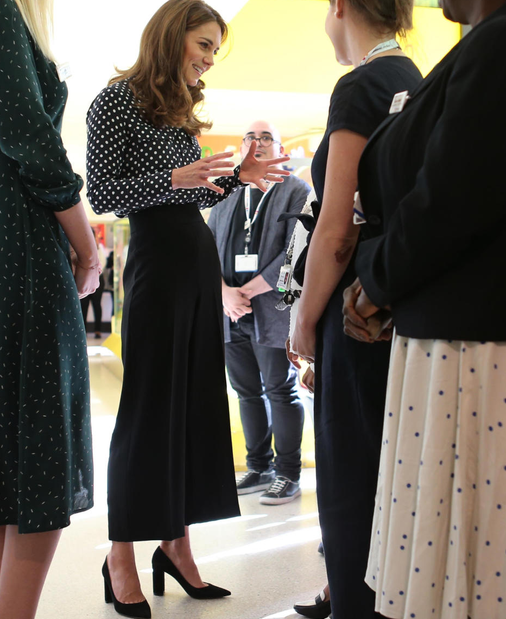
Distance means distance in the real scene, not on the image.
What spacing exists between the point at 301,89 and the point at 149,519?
23.8 ft

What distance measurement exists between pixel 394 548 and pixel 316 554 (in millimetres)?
1779

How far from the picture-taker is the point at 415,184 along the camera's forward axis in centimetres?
121

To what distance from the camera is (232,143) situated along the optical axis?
12228mm

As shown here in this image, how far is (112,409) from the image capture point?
6.55 m

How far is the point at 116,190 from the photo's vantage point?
2196mm

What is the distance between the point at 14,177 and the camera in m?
1.69

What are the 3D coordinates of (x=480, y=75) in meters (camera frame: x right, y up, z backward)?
(0.33, 0.34, -1.10)

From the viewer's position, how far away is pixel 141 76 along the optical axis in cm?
232

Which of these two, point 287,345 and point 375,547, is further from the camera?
point 287,345

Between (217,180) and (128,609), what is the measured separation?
135cm

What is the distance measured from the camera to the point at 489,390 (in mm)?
1131

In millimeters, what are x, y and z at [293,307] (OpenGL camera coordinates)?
(110, 7, -2078)

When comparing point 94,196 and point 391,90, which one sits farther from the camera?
point 94,196

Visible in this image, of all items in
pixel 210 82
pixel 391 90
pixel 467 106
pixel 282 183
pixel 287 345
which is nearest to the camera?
pixel 467 106

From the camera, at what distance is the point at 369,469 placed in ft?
5.29

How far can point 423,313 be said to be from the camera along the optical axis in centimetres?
119

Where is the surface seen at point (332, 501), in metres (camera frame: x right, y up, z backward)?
(0.17, -0.41, -1.65)

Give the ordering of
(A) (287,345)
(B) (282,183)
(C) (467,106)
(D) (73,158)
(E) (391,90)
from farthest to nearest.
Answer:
(D) (73,158), (B) (282,183), (A) (287,345), (E) (391,90), (C) (467,106)

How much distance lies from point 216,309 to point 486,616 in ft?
4.57

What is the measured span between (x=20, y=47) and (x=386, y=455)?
1136 millimetres

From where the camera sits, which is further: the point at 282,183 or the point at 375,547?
the point at 282,183

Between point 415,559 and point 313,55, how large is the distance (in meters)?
8.25
